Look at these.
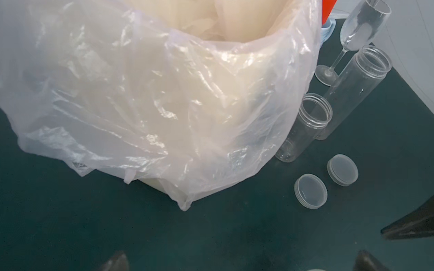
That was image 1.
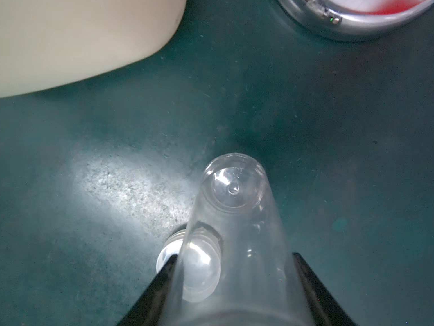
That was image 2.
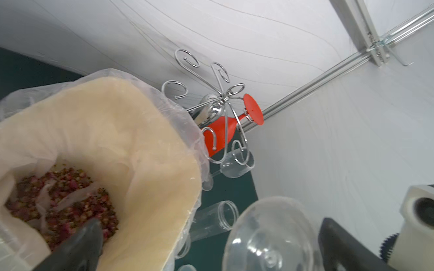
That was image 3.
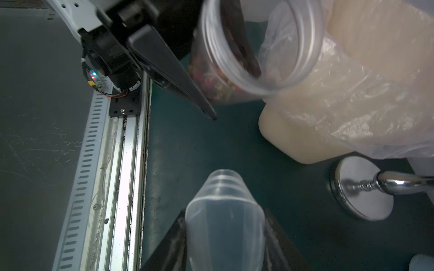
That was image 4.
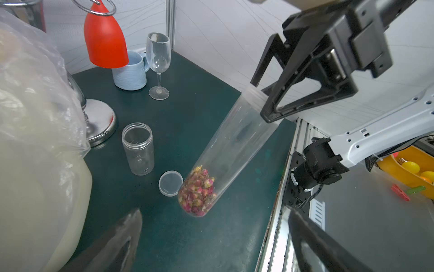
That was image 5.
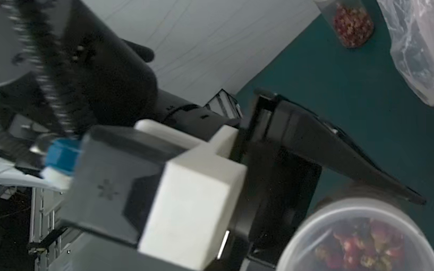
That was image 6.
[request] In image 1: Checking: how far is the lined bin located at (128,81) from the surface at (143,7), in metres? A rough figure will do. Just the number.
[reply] 0.22
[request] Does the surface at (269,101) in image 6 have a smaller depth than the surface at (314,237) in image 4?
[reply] yes
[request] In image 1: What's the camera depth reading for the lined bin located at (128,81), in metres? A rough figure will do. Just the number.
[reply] 0.11
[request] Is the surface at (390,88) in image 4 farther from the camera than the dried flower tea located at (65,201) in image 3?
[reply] no
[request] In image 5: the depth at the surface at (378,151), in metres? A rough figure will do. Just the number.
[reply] 0.31
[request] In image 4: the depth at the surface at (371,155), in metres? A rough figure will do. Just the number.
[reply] 0.20
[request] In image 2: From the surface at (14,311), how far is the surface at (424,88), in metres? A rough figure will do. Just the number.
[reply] 0.41
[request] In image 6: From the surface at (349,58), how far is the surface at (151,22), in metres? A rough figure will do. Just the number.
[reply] 0.34
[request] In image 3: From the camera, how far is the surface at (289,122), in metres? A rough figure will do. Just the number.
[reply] 0.93
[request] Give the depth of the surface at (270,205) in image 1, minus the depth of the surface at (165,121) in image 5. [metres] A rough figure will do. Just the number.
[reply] -0.12
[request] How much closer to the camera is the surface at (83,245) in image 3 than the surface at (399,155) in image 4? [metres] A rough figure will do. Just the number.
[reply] 0.10
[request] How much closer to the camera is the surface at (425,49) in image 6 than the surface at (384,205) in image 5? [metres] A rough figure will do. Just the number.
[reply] 0.26
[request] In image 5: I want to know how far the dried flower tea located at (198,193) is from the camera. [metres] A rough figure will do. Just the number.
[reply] 0.21
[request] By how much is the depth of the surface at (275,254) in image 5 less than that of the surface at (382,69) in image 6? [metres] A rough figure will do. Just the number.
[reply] 0.21
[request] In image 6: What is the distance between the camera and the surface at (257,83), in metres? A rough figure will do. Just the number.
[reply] 0.76
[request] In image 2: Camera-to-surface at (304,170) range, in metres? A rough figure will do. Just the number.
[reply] 0.16
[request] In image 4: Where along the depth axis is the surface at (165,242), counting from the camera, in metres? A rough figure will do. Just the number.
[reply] 0.07
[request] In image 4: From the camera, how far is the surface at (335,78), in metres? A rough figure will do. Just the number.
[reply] 0.18
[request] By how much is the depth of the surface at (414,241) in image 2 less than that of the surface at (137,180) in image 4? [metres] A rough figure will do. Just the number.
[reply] 0.18
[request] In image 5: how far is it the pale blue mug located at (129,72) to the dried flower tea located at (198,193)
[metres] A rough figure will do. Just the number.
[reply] 0.44
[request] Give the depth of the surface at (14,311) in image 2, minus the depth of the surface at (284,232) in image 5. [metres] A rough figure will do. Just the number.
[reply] -0.16
